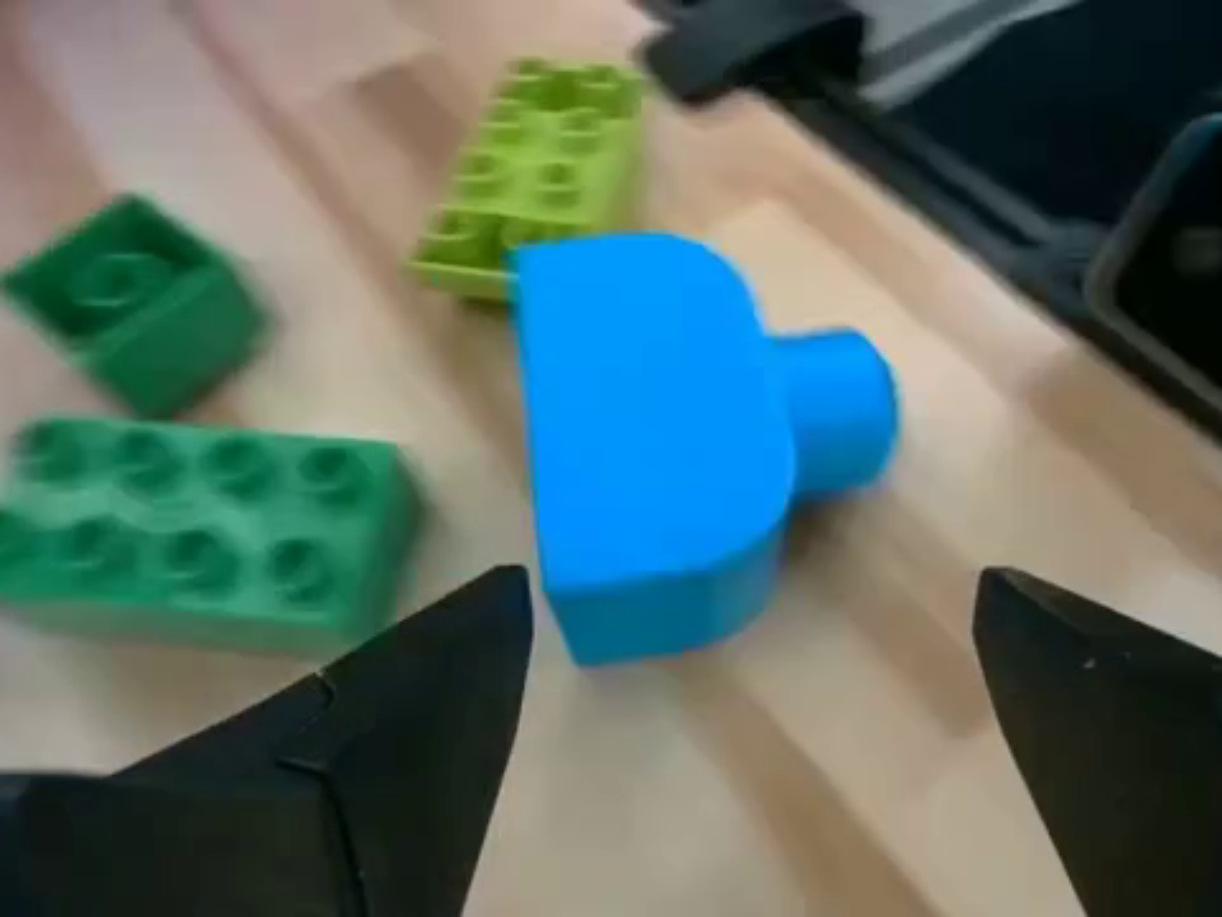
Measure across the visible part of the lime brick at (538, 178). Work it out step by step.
Physical size ≈ 3.7 cm
Opposite edges: (466, 144), (632, 223)
Size in the image = √((632 − 466)² + (223 − 144)²) = 184 px
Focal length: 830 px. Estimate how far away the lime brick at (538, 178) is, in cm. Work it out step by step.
Distance from the camera = focal length × physical size ÷ size in the image = 830 × 3.7 ÷ 184 = 16.7 cm
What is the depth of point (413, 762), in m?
0.07
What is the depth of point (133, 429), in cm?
13.1
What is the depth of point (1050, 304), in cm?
16.9
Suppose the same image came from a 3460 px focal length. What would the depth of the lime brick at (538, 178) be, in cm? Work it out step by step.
Distance from the camera = focal length × physical size ÷ size in the image = 3460 × 3.7 ÷ 184 = 69.6 cm
